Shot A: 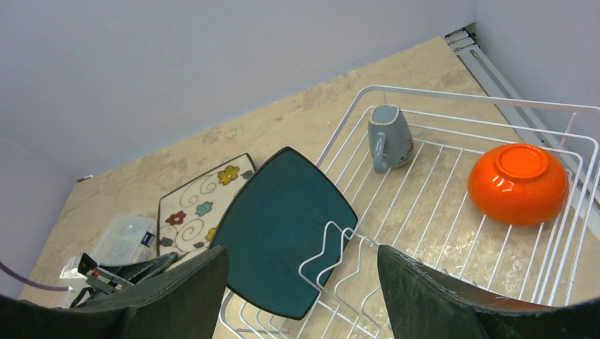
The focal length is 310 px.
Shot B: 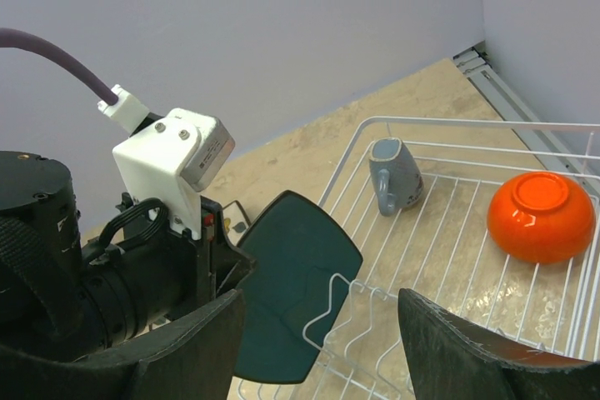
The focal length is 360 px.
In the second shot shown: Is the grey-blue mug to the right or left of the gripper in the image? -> right
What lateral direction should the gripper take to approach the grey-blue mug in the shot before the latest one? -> right
